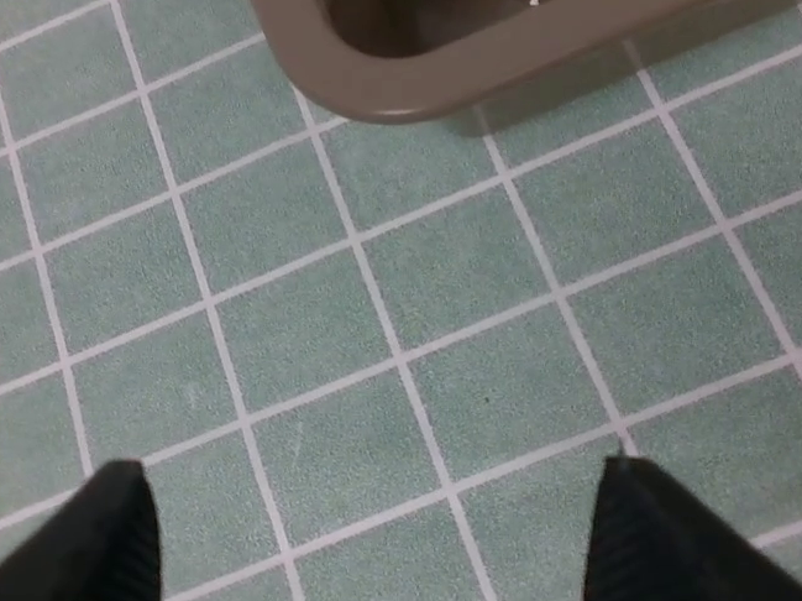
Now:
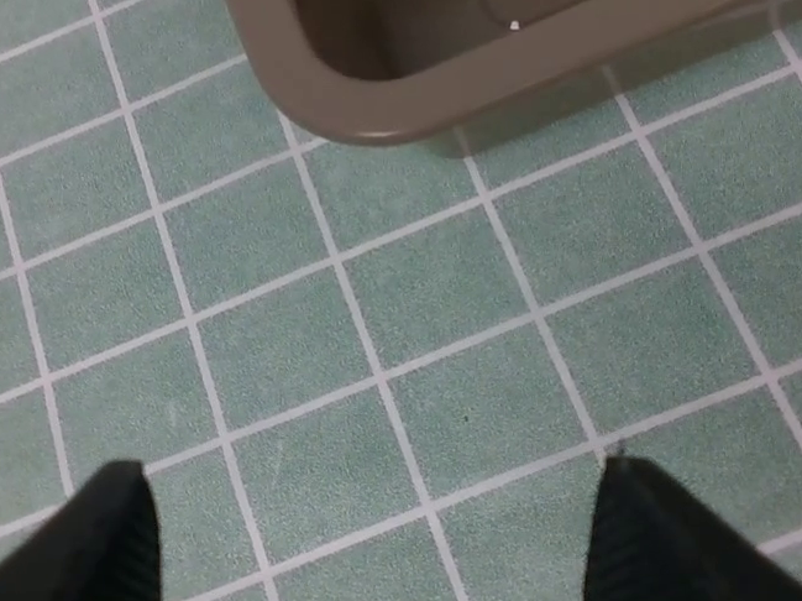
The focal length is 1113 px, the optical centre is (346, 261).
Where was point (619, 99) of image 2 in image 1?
[641, 75]
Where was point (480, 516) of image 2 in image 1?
[501, 498]
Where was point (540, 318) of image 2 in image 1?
[561, 298]
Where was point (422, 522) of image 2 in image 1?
[443, 504]
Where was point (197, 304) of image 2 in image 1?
[215, 287]
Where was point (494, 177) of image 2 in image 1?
[514, 156]
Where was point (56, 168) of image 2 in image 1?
[72, 151]
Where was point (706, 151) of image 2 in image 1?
[729, 127]
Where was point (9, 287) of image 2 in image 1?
[27, 270]
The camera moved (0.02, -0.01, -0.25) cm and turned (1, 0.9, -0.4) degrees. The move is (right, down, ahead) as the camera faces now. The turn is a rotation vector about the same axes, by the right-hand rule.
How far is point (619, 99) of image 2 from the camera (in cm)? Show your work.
In image 1: (641, 75)
Lens distortion: small
With the camera's turn undone = (641, 75) rotated by (-1, -0.9, 0.4) degrees = (623, 98)
Parallax in x = 623 - 619 = 4 px, too small to triangulate
Depth by eye ≈ 32.5 cm
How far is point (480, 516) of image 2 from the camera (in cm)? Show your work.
In image 1: (501, 498)
Lens distortion: small
With the camera's turn undone = (501, 498) rotated by (-1, -0.9, 0.4) degrees = (482, 519)
Parallax in y = 519 - 516 = 3 px, too small to triangulate
Depth by eye ≈ 29.3 cm
